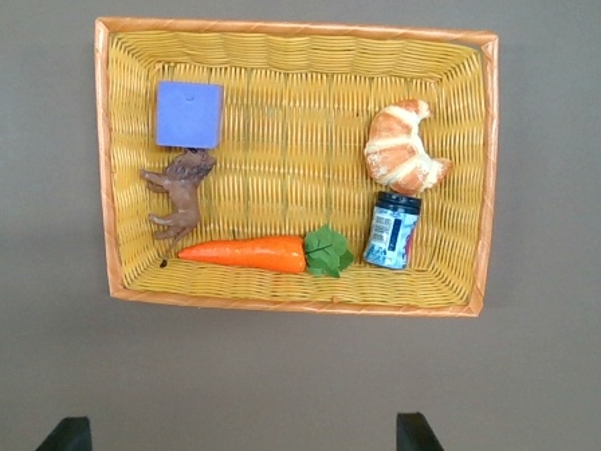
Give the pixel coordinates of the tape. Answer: not in view
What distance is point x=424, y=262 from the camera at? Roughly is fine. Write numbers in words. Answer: fifty-nine centimetres
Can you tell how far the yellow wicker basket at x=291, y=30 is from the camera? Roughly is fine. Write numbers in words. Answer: fifty centimetres
